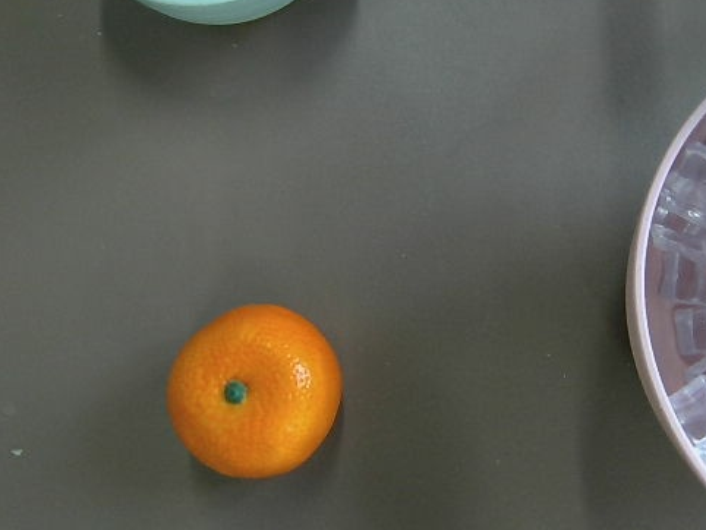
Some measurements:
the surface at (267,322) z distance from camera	0.281 m
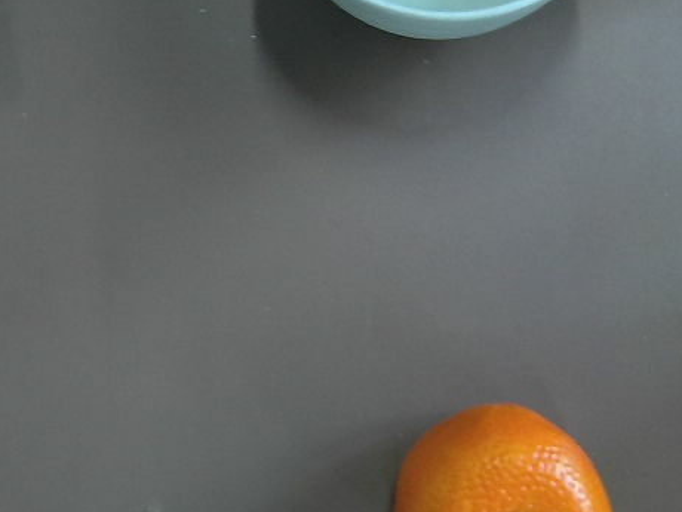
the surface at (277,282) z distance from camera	0.276 m
